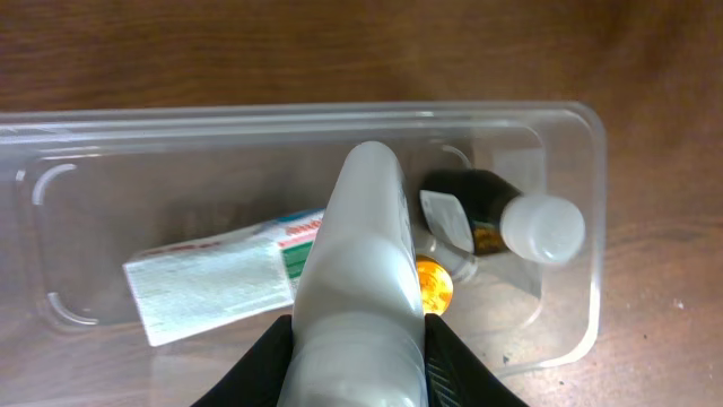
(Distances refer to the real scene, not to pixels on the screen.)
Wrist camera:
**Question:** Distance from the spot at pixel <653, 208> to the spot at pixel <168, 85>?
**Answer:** 390 mm

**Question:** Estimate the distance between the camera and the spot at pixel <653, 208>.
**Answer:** 314 mm

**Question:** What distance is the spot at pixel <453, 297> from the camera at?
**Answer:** 284 mm

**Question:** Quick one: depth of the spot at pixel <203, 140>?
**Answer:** 235 mm

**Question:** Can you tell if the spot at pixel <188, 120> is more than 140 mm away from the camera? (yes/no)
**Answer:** yes

